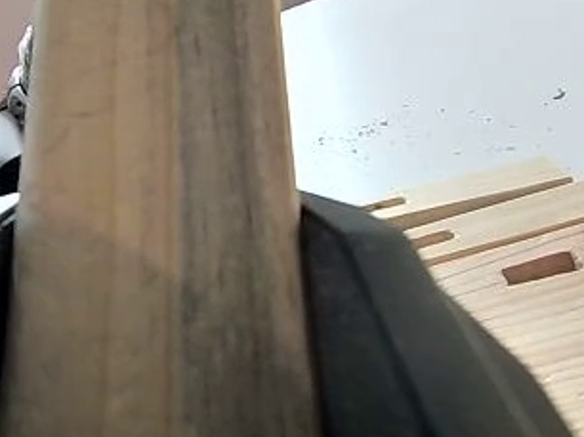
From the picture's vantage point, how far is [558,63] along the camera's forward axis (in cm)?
53.4

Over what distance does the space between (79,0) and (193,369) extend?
60 millimetres

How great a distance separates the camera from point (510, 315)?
31.3cm

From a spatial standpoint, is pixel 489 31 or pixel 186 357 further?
pixel 489 31

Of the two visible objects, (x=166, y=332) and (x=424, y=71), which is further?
(x=424, y=71)

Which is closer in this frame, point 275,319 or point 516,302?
point 275,319

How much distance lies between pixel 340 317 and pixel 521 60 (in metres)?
0.540

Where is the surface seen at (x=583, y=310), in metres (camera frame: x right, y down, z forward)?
(0.132, 0.041, 0.306)

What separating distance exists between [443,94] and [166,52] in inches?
19.37

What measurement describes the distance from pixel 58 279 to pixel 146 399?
0.020 m

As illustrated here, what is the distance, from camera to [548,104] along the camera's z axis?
0.490 metres

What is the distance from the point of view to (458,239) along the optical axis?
36.9cm

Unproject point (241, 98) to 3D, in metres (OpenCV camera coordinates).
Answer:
(-0.008, -0.018, 0.087)

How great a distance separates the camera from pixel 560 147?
44.6cm

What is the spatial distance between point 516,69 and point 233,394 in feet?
1.750

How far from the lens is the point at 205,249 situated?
80 mm

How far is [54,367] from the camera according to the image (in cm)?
7.3

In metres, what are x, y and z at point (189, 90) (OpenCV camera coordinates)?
(-0.016, -0.020, 0.087)

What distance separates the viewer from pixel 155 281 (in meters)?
0.078

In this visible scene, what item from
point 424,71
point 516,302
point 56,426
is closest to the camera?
point 56,426

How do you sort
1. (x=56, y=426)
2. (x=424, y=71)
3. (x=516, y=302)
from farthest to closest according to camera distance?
(x=424, y=71), (x=516, y=302), (x=56, y=426)

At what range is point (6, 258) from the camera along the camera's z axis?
0.076m
